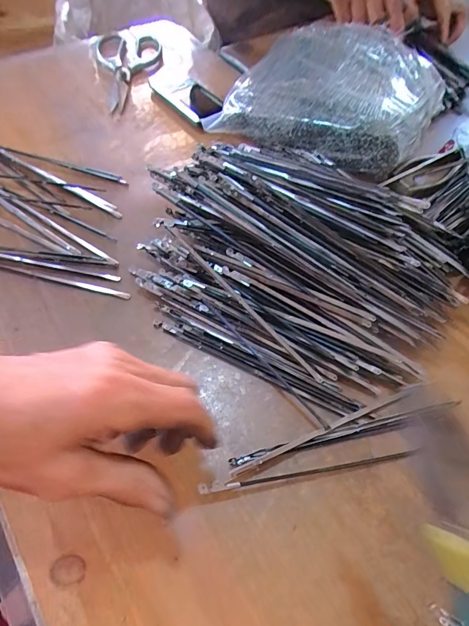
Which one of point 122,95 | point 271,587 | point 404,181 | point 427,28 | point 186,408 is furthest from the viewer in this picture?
point 427,28

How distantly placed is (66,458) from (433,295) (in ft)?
0.988

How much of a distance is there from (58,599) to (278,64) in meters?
0.558

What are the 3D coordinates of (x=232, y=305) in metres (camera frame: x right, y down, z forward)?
(-0.001, -0.007, 0.313)

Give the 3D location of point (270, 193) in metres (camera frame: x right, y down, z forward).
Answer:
(0.031, -0.101, 0.309)

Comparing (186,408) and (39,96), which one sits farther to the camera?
(39,96)

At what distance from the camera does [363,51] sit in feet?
1.543

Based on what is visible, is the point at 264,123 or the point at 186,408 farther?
the point at 264,123

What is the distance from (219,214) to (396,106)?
258 mm

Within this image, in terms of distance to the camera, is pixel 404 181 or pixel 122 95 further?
pixel 122 95

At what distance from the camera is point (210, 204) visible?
1.035ft

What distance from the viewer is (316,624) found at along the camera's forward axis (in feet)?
0.714

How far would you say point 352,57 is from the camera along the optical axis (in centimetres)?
46.5

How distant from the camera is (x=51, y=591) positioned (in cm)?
22.3

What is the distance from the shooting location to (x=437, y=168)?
42.7 centimetres

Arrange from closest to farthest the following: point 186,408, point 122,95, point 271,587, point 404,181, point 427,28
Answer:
point 186,408
point 271,587
point 404,181
point 122,95
point 427,28

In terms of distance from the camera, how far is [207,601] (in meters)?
0.223

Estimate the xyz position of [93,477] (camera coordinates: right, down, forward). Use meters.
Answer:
(-0.067, 0.078, 0.173)

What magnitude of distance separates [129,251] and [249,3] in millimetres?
647

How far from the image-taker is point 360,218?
0.307m

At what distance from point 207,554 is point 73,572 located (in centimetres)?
8.4

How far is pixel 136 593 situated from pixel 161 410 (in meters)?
0.136

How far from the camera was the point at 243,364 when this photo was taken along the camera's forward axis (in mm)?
305
